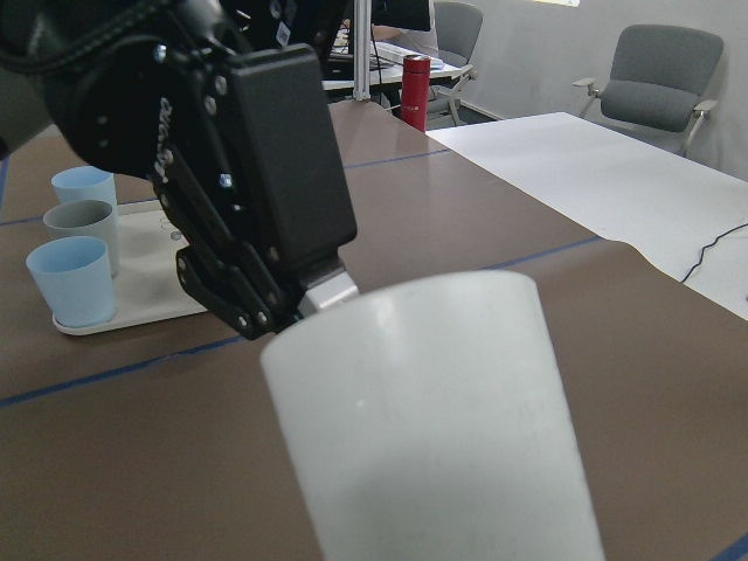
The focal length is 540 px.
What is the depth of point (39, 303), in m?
0.636
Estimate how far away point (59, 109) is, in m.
0.208
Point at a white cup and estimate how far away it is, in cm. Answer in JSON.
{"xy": [416, 392], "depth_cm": 15.1}
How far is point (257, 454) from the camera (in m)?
0.464
